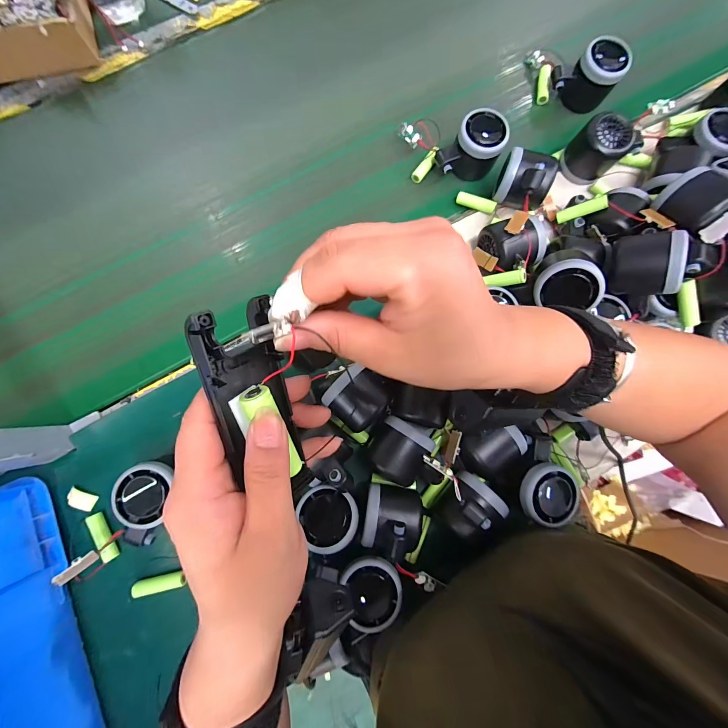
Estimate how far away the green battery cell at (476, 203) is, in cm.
40.4
